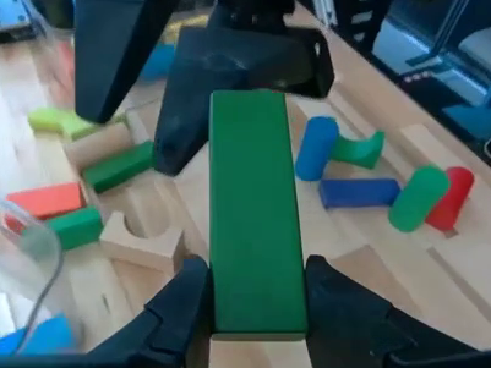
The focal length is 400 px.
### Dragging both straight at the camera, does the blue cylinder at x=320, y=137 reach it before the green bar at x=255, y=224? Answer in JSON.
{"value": "no"}

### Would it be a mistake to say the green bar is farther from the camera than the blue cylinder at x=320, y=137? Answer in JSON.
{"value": "yes"}

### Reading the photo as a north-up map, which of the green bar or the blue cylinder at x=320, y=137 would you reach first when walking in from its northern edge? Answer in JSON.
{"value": "the blue cylinder"}

